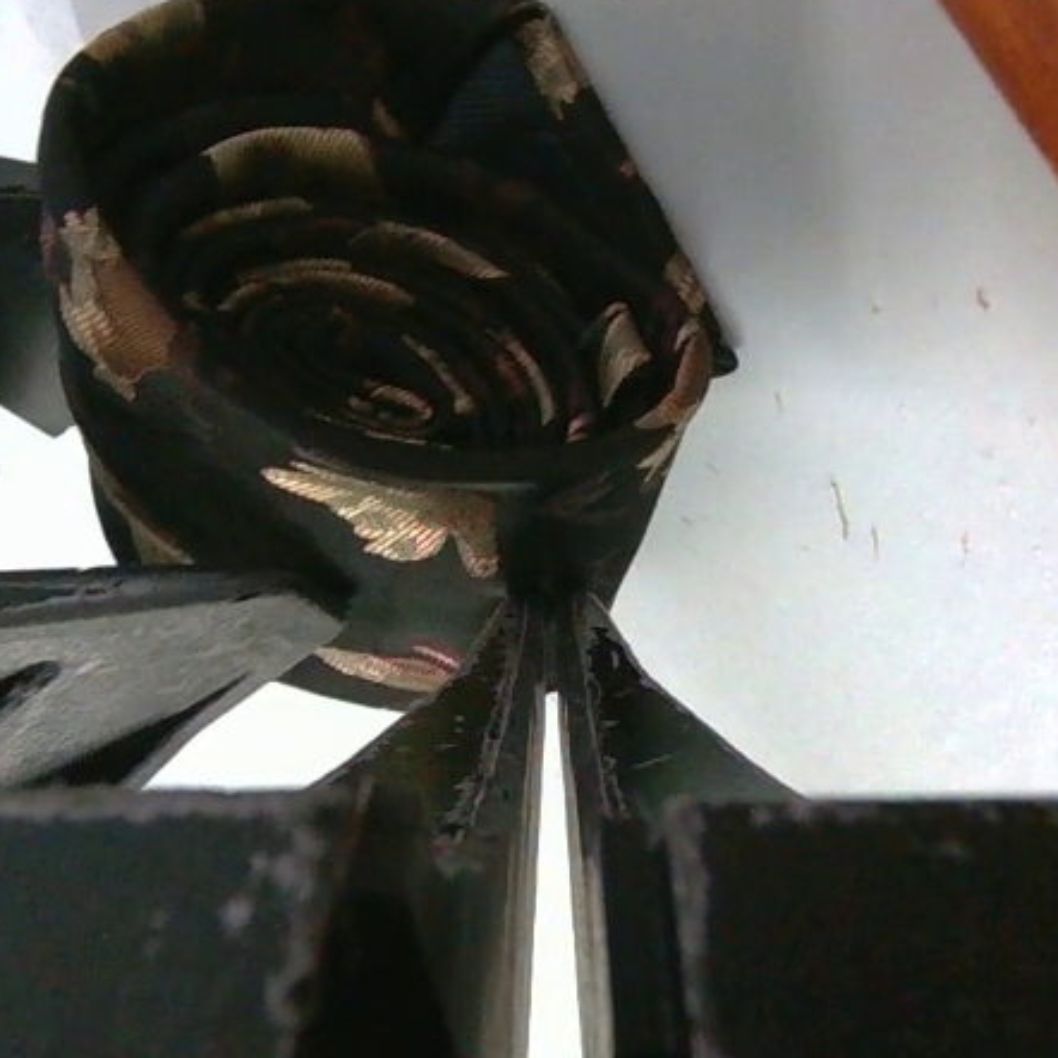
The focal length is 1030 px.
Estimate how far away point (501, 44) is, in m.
0.144
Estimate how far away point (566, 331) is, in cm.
14.9
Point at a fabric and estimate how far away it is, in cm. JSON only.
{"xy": [391, 353], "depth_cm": 15.1}
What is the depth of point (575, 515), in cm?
13.4
